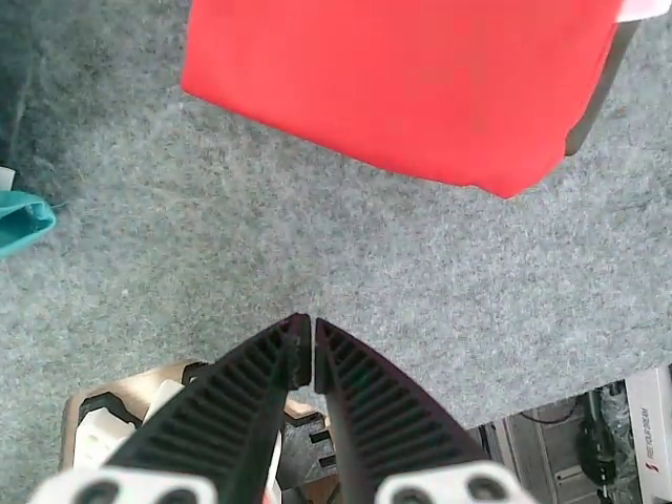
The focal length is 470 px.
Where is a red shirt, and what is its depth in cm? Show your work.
Pixel: (399, 72)
Endpoints: (201, 99), (604, 99)
Apparent size = 604 - 201 = 403 px
True size ~ 16.0 cm
Distance = focal length * true size / apparent size = 470 * 16.0 / 403 = 18.7 cm
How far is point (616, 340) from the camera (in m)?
0.268
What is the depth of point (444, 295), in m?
0.250
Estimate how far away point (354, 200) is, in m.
0.231
